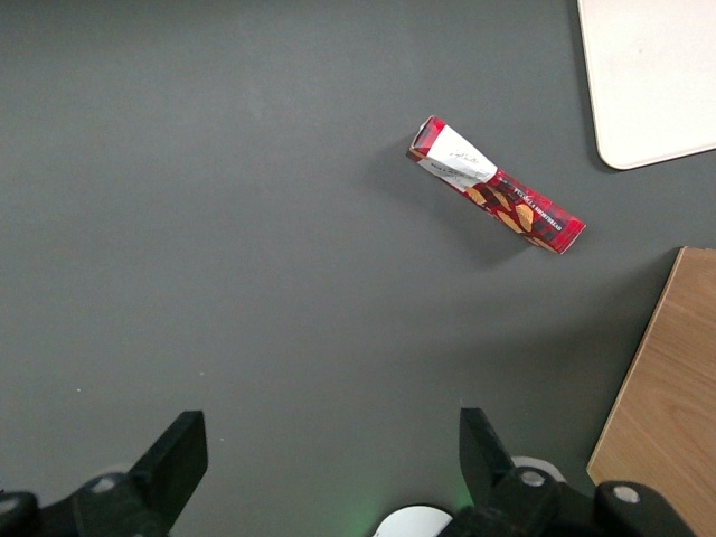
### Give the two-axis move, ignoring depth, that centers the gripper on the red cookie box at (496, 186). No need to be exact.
17 centimetres right / 10 centimetres up.

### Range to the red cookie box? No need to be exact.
Approx. 50 centimetres.

